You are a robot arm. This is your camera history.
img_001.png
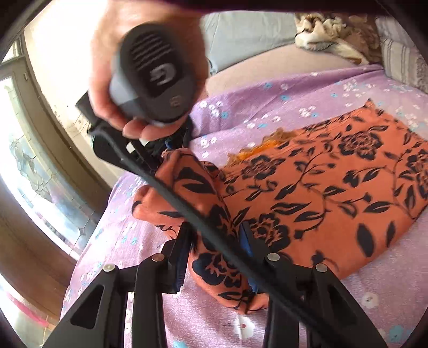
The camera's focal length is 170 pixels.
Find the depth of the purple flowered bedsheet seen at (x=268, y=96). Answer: About 451 millimetres
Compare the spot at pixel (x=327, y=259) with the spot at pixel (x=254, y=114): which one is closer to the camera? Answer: The spot at pixel (x=327, y=259)
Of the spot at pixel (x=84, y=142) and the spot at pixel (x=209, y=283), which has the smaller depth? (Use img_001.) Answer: The spot at pixel (x=209, y=283)
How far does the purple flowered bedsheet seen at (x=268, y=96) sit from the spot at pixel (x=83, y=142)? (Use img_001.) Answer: About 1211 millimetres
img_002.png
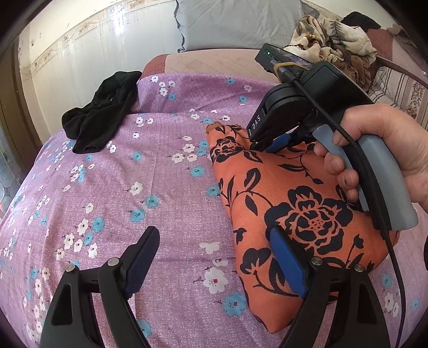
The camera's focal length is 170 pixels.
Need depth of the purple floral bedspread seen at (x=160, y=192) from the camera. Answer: About 223 millimetres
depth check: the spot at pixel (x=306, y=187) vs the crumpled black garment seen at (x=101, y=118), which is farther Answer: The crumpled black garment seen at (x=101, y=118)
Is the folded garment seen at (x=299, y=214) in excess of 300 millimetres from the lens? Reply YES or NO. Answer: NO
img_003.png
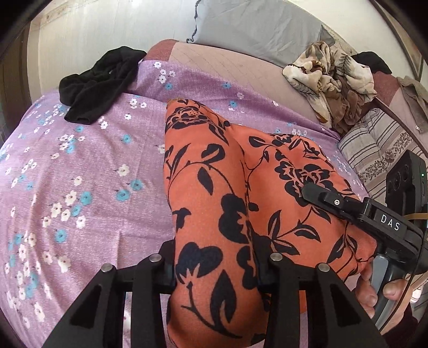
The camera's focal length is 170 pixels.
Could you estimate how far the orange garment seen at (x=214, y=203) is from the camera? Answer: About 89 millimetres
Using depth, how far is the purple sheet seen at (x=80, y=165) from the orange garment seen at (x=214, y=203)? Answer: About 285 millimetres
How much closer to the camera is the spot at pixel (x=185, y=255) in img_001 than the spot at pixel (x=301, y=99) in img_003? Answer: 401 millimetres
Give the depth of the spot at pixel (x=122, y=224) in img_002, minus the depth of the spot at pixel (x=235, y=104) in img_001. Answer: -295 millimetres
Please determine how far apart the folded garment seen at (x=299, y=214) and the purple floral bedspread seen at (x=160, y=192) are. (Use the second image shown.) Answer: About 179 millimetres
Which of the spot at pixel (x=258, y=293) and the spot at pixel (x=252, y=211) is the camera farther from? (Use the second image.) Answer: The spot at pixel (x=252, y=211)
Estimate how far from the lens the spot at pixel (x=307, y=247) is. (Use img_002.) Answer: About 100 millimetres
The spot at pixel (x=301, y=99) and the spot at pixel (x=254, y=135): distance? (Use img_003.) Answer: About 463 millimetres
